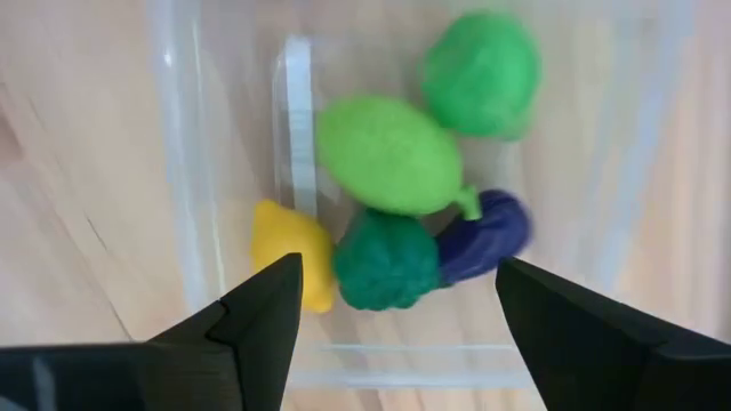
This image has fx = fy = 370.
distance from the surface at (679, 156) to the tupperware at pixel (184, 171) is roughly 27.9 centimeters
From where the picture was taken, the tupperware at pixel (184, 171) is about 20.2 centimeters away.
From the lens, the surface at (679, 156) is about 21.1 centimeters away.
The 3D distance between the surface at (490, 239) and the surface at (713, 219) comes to 16.0 centimeters.
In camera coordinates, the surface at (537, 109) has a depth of 19.9 centimeters.
